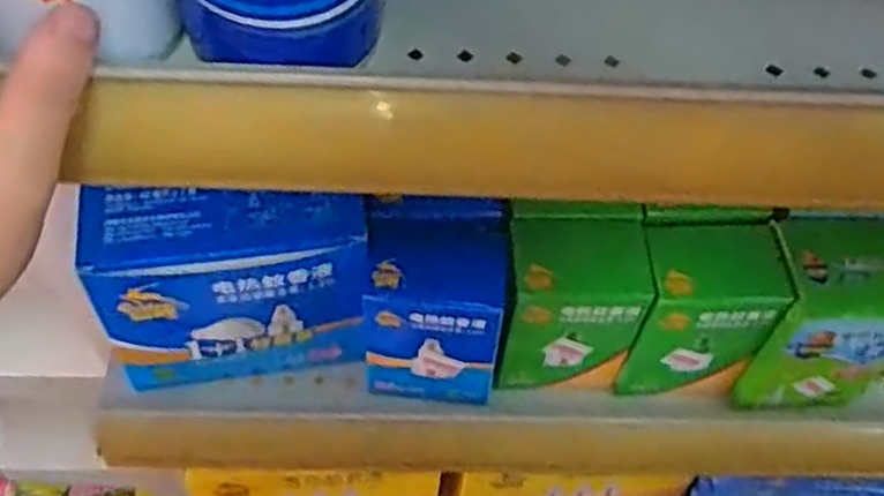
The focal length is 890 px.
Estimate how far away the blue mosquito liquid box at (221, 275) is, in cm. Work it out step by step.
Edge pixels: (78, 278), (365, 278)
Real size ≈ 14.8 cm
Size in the image = 365 − 78 = 287 px
Depth = focal length × real size ÷ size in the image = 890 × 14.8 ÷ 287 = 45.9 cm
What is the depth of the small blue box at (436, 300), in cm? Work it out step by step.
Edge pixels: (436, 197), (436, 399)
Real size ≈ 10.6 cm
Size in the image = 399 − 197 = 202 px
Depth = focal length × real size ÷ size in the image = 890 × 10.6 ÷ 202 = 46.7 cm
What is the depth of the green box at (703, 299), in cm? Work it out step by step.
Edge pixels: (765, 225), (616, 392)
Real size ≈ 12.0 cm
Size in the image = √((765 − 616)² + (392 − 225)²) = 224 px
Depth = focal length × real size ÷ size in the image = 890 × 12.0 ÷ 224 = 47.7 cm
